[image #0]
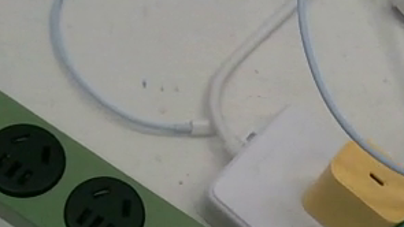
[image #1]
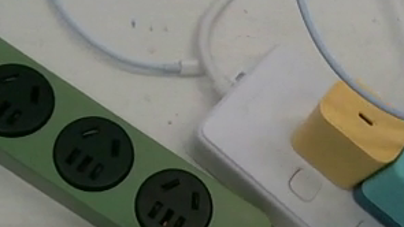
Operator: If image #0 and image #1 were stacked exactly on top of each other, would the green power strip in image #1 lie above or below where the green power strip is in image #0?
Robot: Above.
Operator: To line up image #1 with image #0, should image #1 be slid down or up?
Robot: Down.
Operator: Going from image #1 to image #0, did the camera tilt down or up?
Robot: Up.
